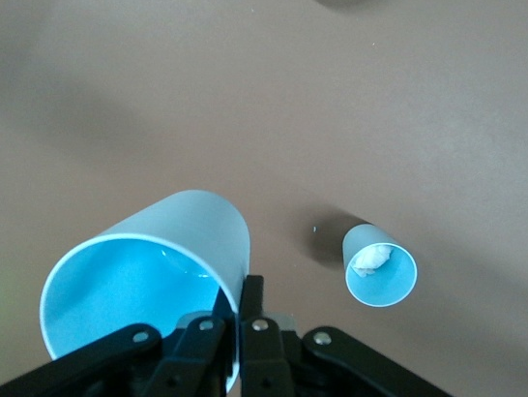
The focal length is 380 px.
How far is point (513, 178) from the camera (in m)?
0.458
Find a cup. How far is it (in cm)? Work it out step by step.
Position in the image: (384, 288)
Edge pixels: (343, 243), (407, 295)
Size in pixels = sqrt((407 - 343)**2 + (295 - 243)**2) = 82 px
True size ~ 8.9 cm
Depth = focal length * true size / size in pixels = 380 * 8.9 / 82 = 41.2 cm
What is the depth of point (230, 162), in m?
0.467
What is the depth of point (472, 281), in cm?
49.1
